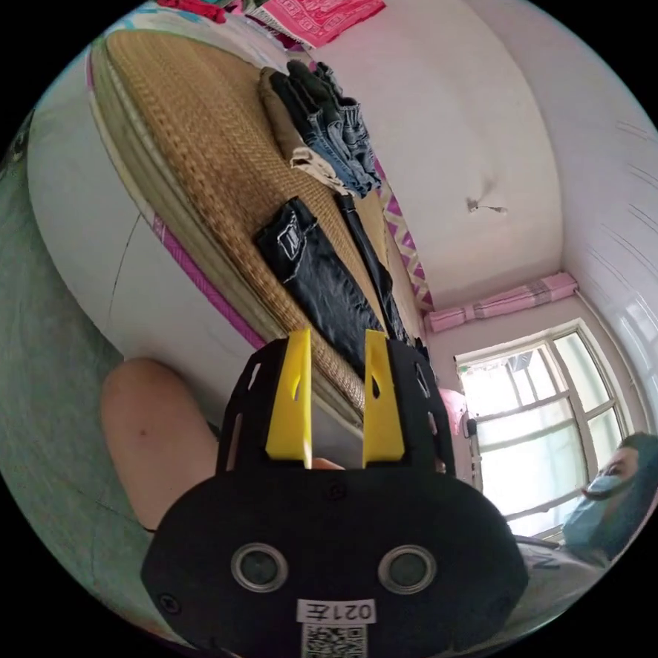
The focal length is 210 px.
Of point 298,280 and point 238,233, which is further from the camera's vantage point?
point 298,280

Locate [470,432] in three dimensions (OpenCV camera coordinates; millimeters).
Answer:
(1707, 1275, 2005)

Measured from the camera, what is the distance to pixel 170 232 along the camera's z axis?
0.180m

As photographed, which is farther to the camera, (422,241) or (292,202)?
(422,241)

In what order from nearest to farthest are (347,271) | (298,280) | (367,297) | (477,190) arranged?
(298,280), (347,271), (367,297), (477,190)

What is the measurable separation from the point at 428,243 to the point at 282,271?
10.377 feet

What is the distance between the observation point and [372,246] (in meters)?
0.894

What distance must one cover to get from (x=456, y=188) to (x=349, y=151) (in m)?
2.578

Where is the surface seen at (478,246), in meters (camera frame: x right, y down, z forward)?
(2.249, -1.248, 2.518)

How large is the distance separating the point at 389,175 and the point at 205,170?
9.467ft

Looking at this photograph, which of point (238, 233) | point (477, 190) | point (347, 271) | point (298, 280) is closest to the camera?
point (238, 233)

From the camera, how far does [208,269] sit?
21.4 centimetres

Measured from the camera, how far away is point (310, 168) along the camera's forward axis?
1.555ft

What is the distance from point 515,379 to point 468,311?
1324 mm

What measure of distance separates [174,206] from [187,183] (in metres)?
0.031

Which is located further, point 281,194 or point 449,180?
point 449,180

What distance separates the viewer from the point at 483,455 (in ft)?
6.122

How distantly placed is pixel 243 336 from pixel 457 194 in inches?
124.55

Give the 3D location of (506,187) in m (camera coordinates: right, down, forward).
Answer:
(2.342, -1.911, 1.758)

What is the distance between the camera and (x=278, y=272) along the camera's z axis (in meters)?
0.263

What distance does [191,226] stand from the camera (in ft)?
0.613

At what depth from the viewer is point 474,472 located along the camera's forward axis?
1.704 m

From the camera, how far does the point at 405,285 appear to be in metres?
2.237
